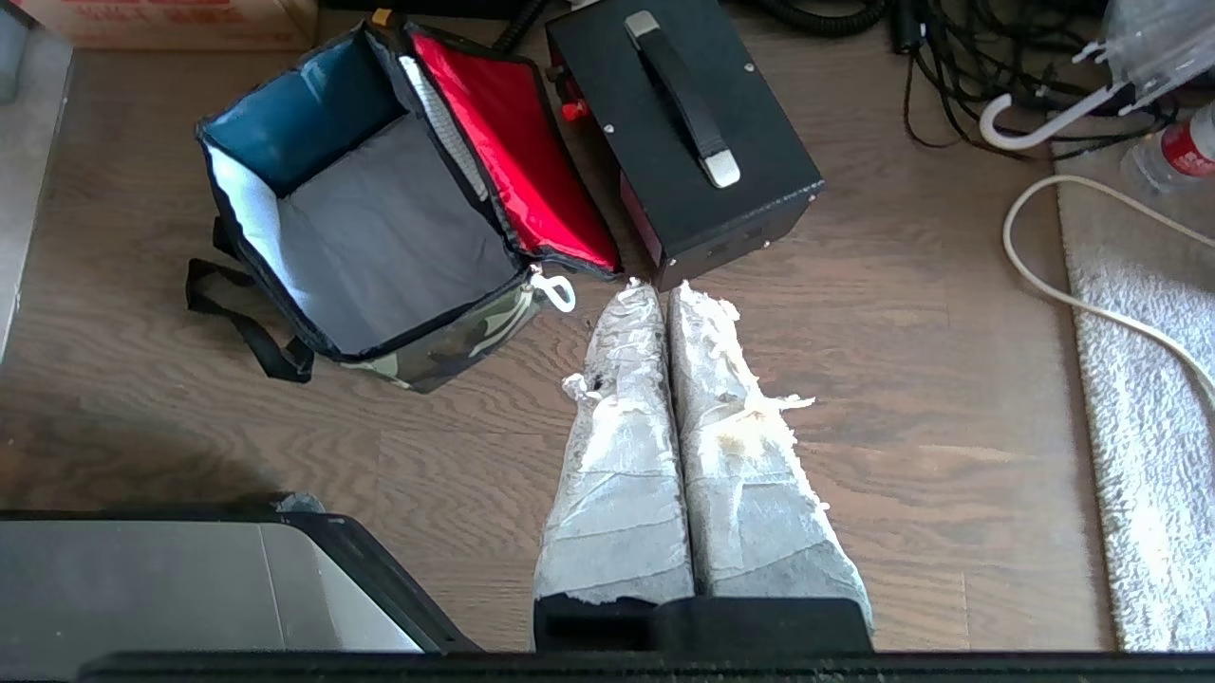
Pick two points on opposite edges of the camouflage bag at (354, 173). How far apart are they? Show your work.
Real size ≈ 33.2 cm
Endpoints: (294, 69), (466, 368)
Size in pixels = √((466 − 294)² + (368 − 69)²) = 345 px
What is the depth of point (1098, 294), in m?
0.677
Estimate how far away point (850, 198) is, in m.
0.708
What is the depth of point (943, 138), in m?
0.721
